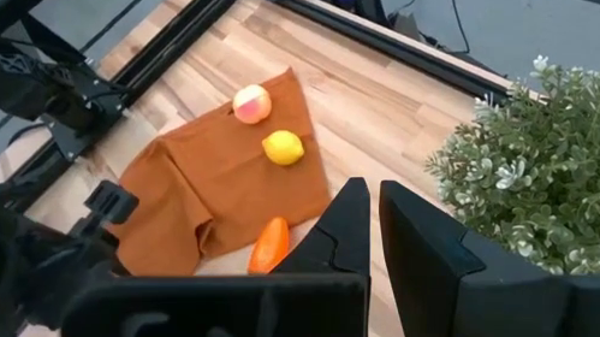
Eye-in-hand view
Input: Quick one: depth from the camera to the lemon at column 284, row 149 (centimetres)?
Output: about 48.1 cm
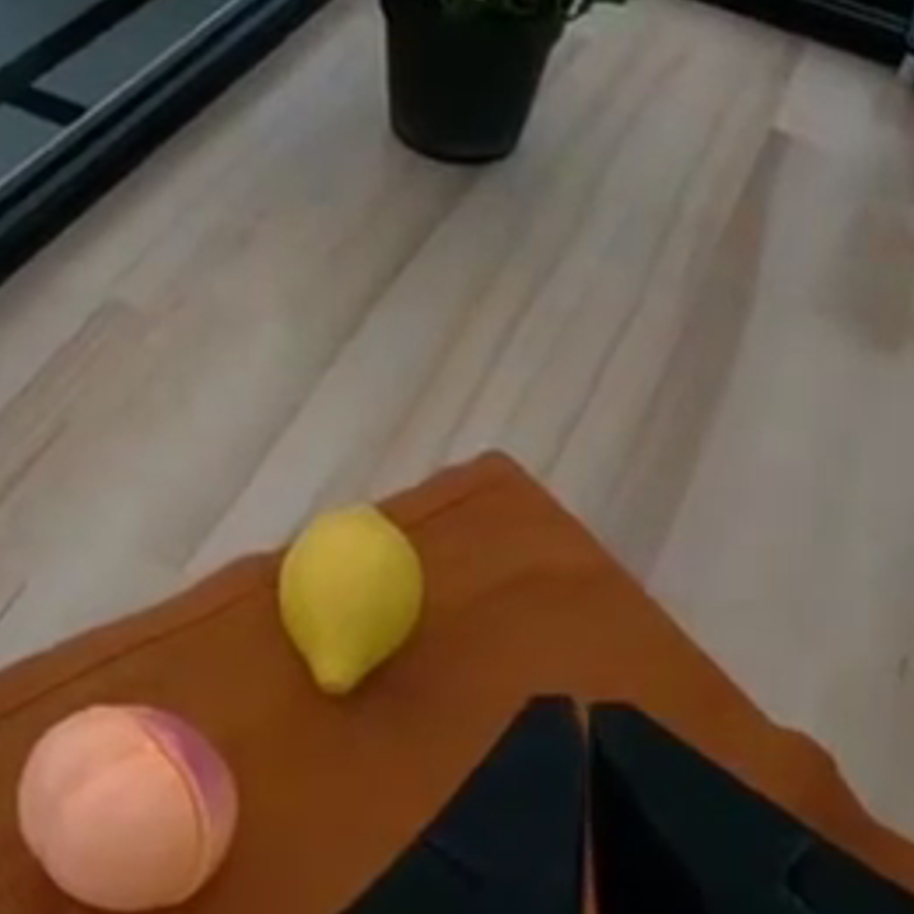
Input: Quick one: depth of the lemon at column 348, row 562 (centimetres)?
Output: about 33.3 cm
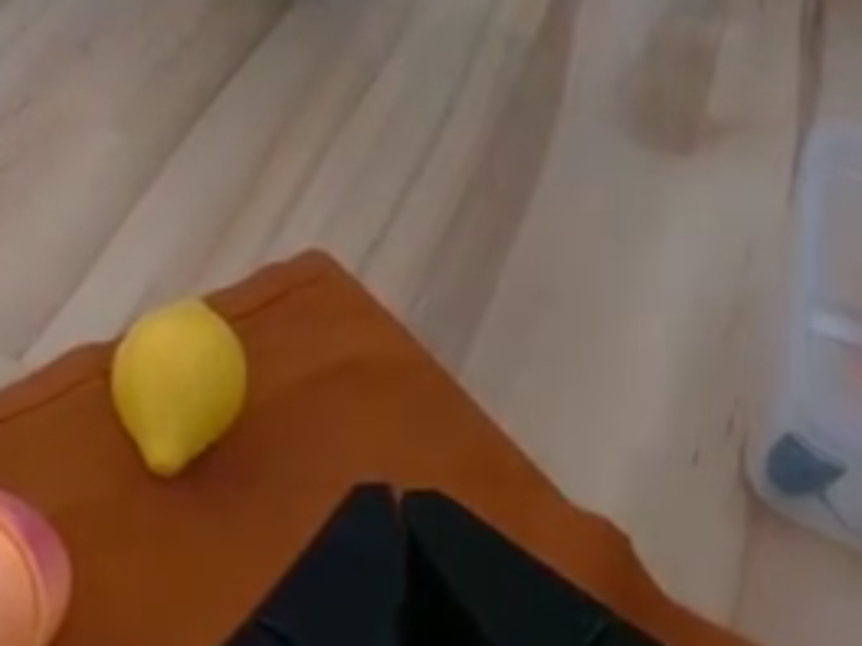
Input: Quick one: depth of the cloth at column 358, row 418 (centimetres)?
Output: about 37.3 cm
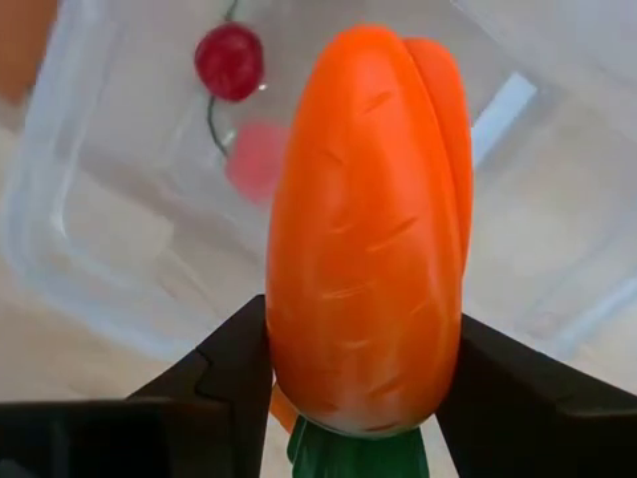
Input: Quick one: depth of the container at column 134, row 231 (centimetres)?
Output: about 20.3 cm
